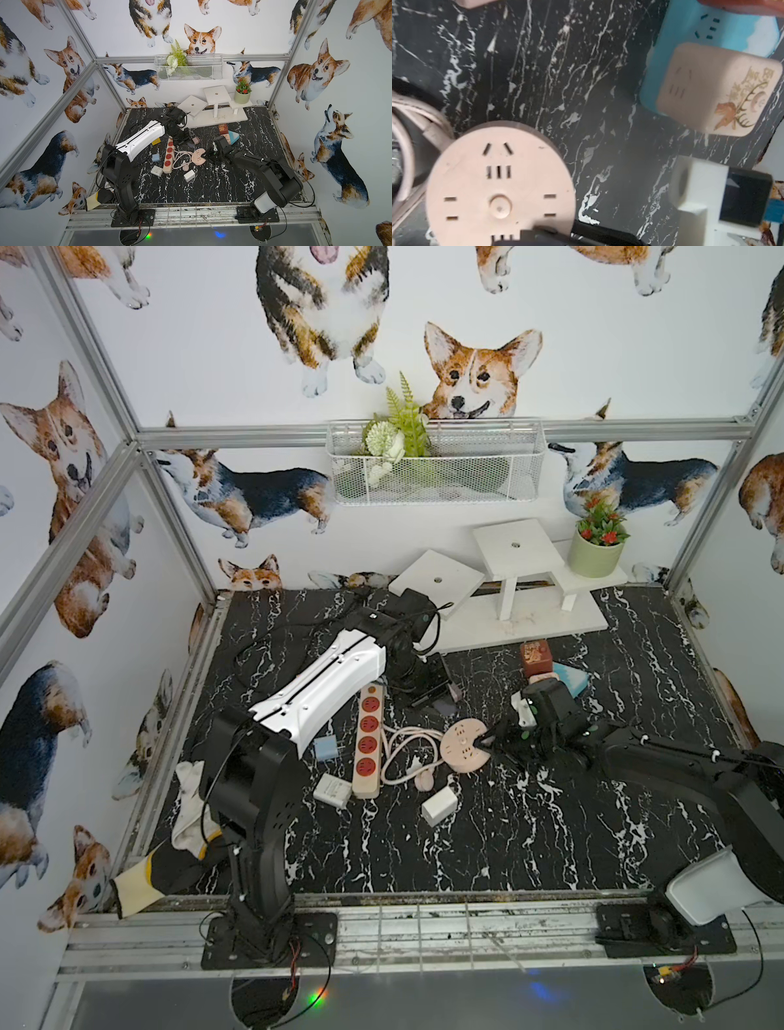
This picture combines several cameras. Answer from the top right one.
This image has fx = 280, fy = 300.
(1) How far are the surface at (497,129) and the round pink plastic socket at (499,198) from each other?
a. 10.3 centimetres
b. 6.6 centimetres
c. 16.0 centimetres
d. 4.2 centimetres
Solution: d
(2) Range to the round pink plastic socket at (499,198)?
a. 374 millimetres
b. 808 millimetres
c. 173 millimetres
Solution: c
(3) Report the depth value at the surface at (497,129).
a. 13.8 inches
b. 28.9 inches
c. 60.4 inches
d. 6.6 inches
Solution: d
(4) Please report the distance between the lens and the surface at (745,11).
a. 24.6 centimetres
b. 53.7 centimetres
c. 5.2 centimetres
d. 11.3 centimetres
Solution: a
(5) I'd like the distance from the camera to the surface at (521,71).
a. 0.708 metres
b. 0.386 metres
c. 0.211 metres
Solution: c
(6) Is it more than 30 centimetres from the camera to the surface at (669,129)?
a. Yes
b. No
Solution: a
